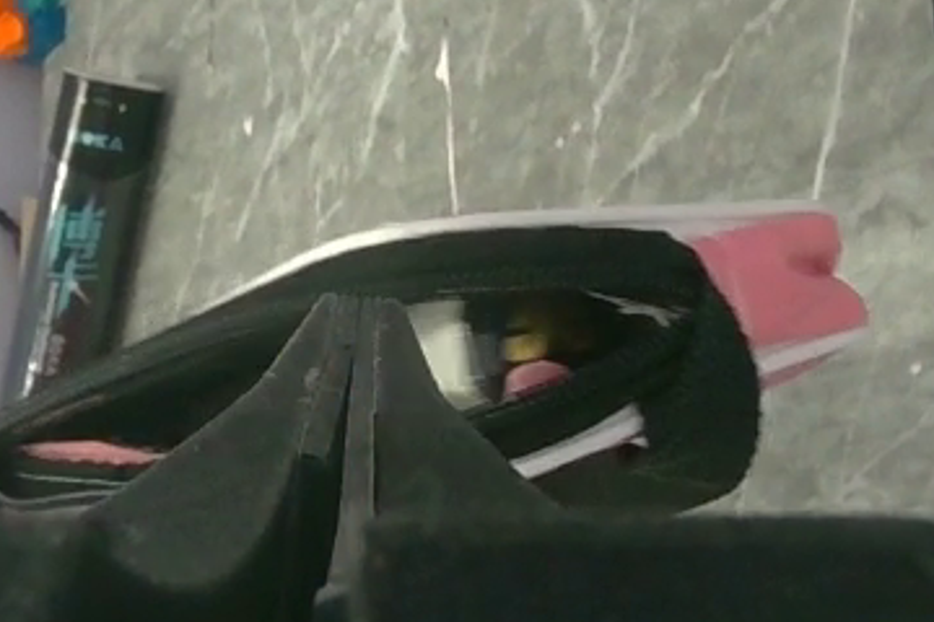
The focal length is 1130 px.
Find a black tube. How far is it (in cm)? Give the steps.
Location: (92, 218)
Edge pixels: (28, 230), (137, 254)
Apparent span = √((137 − 28)² + (254 − 230)²) = 112 px
True span ≈ 7.5 cm
Distance = focal length × true span ÷ apparent span = 1130 × 7.5 ÷ 112 = 75.7 cm
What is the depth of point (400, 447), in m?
0.091
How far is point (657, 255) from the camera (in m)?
0.157
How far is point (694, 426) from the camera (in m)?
0.160
